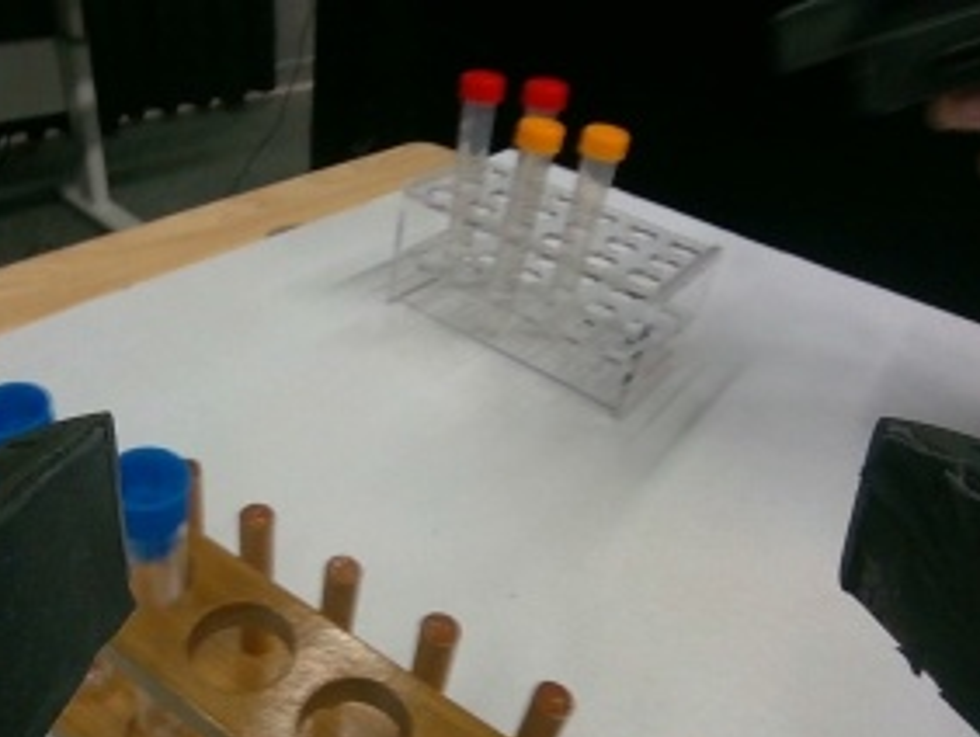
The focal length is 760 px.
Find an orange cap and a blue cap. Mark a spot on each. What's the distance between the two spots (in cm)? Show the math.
Orange cap: at (606, 137), depth ~ 36.1 cm
Blue cap: at (154, 471), depth ~ 14.8 cm
Difference across the image ~ 20.4 cm
Depth difference = 36.1 - 14.8 = 21.3 cm
Straight-line distance = sqrt(difference across the image**2 + depth difference**2) = sqrt(20.4**2 + 21.3**2) = 29.5 cm
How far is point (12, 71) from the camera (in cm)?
153.6
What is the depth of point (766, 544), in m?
0.327
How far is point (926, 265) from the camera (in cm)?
79.2
